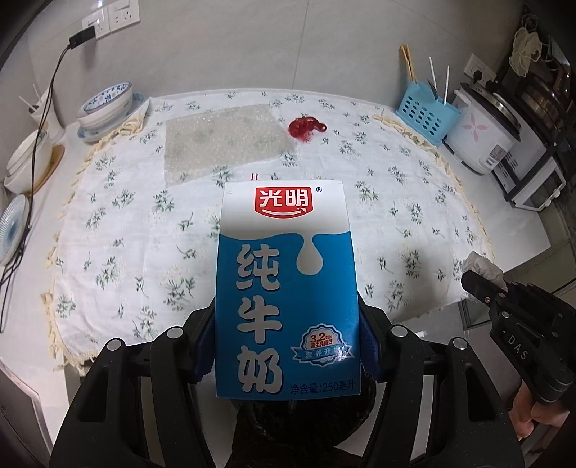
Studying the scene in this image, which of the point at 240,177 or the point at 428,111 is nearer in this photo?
the point at 240,177

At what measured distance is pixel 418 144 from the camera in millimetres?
450

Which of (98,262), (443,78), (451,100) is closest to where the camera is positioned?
(98,262)

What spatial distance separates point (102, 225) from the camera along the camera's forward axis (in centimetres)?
24.9

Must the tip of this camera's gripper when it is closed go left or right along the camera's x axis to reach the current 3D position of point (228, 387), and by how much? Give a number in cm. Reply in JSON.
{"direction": "left", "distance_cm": 2.5}

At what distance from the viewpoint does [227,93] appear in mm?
440

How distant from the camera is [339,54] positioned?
1.316 ft

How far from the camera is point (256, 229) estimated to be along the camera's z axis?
10.5 cm

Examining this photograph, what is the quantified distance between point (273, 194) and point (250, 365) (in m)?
0.082

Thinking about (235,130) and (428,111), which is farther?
(428,111)

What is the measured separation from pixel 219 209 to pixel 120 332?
20.9 cm

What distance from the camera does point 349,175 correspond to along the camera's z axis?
1.160ft

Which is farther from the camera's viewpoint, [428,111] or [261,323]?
[428,111]

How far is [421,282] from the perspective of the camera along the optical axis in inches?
10.69

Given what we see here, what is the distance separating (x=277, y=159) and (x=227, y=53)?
329 mm

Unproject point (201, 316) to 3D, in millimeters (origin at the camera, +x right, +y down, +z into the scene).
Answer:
(-38, 35, 89)

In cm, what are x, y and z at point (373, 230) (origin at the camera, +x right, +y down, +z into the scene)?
(12.7, -0.9, 30.6)

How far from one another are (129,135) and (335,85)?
1.712 feet

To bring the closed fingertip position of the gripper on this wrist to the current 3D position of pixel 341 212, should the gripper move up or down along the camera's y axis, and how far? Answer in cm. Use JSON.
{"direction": "up", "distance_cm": 4.7}

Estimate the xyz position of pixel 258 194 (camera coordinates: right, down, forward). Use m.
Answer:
(-0.014, -0.021, 0.111)

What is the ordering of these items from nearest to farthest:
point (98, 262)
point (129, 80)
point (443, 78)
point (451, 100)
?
point (98, 262)
point (129, 80)
point (443, 78)
point (451, 100)

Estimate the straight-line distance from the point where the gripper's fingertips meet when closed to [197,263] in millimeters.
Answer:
160

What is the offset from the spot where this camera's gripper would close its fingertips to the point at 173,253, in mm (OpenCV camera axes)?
(-139, -14, 120)

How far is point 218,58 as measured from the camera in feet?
1.248

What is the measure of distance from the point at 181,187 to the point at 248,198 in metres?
0.239

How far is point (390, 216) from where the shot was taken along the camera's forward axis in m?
0.324

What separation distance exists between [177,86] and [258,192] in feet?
1.787
